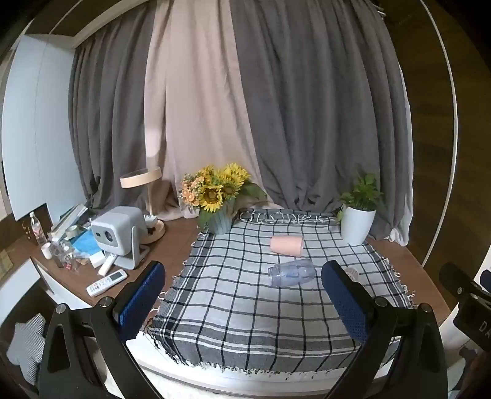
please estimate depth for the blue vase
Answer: About 732 mm.
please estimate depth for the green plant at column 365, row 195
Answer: About 558 mm.
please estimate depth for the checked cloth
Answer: About 406 mm.
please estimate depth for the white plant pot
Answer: About 593 mm.
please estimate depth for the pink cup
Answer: About 585 mm.
